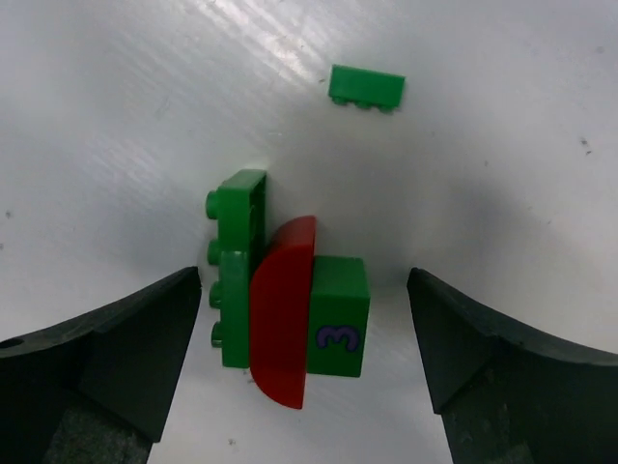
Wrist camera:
Tell me how far into the scene the red lego seen at (280, 292) sits, measured from the camera.
1: 3.2 cm 2: 6.2 cm 3: 11.8 cm
3
Q: distance between the green lego seen at (340, 287) and the red lego seen at (280, 292)? Report lengths in cm.
2.0 cm
The green lego seen at (340, 287) — how wide is it in reality? Report lengths in cm.
1.8 cm
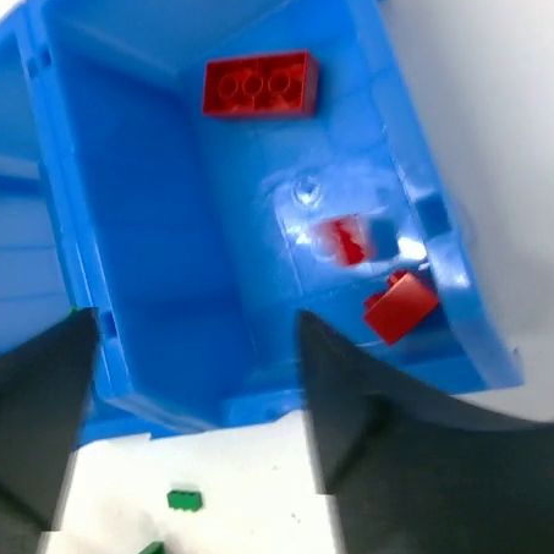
Tell me how far into the scene the red lego seen at (256, 86) sits, measured from the camera.
1: 17.1 cm 2: 27.6 cm 3: 44.4 cm 4: 10.6 cm
2
Q: distance between the blue bin seen at (82, 182) and the green lego seen at (180, 500)?
1: 23.0 cm 2: 11.6 cm 3: 45.6 cm
1
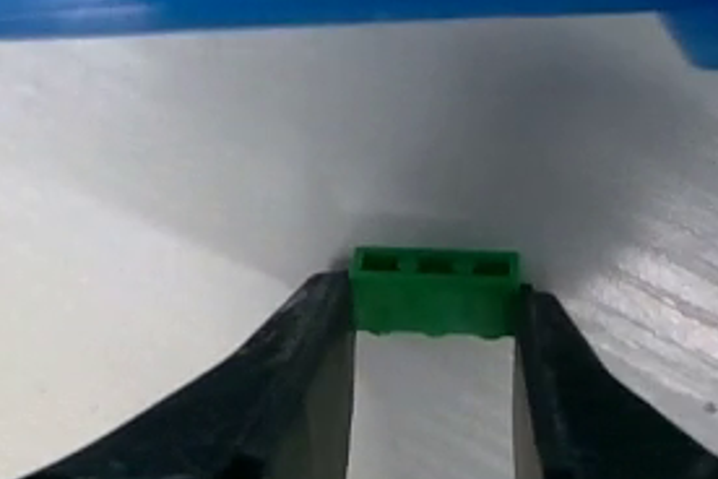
Tell me how far into the scene the green lego seen at (407, 290) sits, measured from the camera.
1: 5.3 cm 2: 8.8 cm 3: 14.5 cm
3
